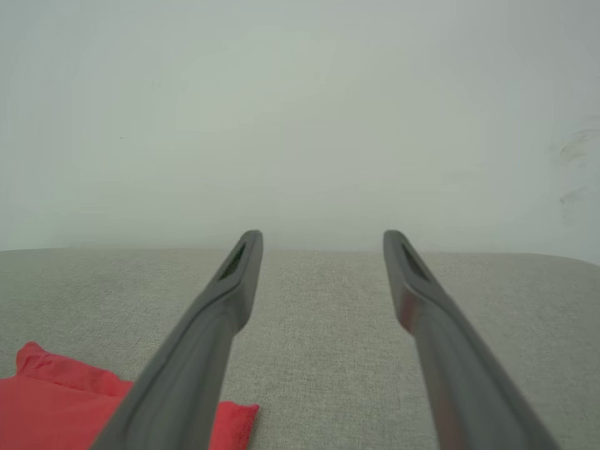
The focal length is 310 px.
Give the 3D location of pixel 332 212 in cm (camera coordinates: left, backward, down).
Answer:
(-6.5, -62.4, -2.5)

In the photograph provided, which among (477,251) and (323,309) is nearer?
(323,309)

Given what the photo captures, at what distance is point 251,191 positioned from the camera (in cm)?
63.4

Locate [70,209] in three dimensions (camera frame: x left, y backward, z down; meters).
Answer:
(0.541, -0.738, -0.038)

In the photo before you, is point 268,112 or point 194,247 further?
point 194,247

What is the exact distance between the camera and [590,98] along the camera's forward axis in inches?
17.92

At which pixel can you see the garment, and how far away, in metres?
(45, 406), 0.249 metres

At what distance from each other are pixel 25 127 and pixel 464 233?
0.948m

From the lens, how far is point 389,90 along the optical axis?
0.508m

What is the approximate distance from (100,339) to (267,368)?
0.618 feet

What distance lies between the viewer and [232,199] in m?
0.649

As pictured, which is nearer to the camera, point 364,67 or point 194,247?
point 364,67

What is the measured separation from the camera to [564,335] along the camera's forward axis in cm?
27.9

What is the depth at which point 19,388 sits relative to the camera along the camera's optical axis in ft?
0.862

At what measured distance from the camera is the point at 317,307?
1.130ft

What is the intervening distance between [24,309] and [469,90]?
713 mm

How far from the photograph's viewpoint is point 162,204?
2.247ft

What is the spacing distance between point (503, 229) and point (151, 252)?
652 millimetres
